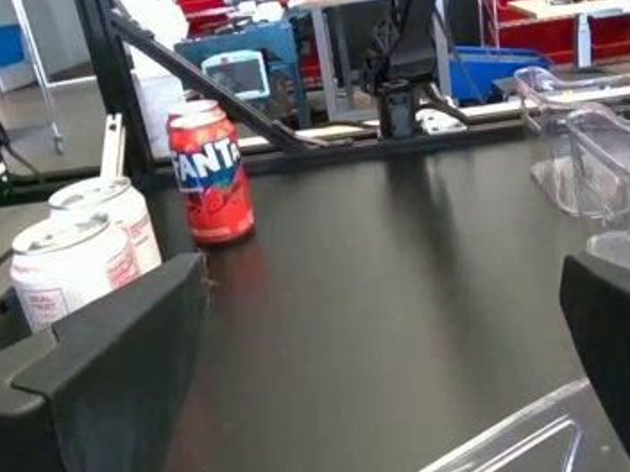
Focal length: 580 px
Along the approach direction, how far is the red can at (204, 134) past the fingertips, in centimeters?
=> about 41.9 centimeters
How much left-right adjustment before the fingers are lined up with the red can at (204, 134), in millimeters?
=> left by 130 millimeters
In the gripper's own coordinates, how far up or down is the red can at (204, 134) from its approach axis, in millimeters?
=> down by 99 millimeters
